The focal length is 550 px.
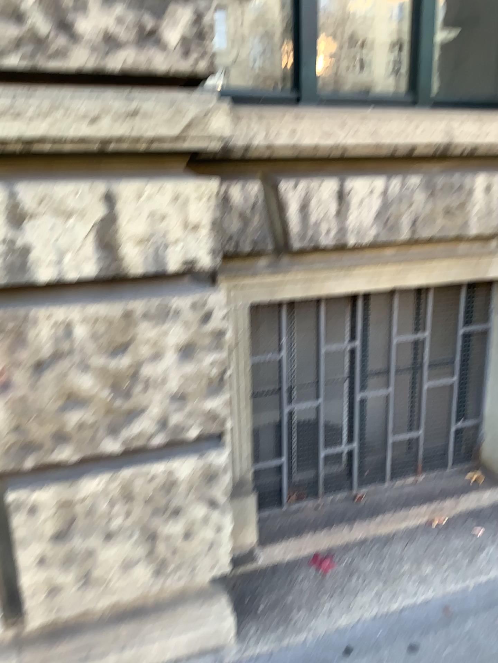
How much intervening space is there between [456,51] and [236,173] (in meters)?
2.08

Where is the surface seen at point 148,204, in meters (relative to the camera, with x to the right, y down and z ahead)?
(-0.26, -0.32, 1.45)

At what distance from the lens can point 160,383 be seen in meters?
1.58

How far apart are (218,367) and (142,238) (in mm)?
450

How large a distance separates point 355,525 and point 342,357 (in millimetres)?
742

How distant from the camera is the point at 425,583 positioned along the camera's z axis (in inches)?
85.0

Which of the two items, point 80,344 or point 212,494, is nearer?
point 80,344

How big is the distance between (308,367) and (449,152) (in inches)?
39.8

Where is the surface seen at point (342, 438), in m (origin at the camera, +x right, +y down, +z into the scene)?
(0.43, 0.52, 2.53)

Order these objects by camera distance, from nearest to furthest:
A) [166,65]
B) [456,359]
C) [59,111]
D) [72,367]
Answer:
[59,111] < [166,65] < [72,367] < [456,359]

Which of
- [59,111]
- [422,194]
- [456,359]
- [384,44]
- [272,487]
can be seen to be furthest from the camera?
[384,44]

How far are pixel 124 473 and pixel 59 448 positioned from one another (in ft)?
0.68

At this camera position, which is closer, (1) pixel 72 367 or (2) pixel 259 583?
(1) pixel 72 367

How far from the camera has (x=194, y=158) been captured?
1.70 meters

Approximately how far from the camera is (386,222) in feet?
6.81

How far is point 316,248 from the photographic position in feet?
6.70

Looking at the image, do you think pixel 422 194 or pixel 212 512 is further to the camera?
pixel 422 194

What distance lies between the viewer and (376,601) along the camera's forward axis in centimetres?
207

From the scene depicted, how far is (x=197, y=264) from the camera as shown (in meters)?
1.57

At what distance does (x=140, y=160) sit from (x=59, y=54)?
32 centimetres

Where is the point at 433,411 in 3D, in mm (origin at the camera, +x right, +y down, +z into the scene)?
(892, 422, 2652)

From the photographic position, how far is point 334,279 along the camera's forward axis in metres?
2.12

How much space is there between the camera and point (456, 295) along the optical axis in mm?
2521
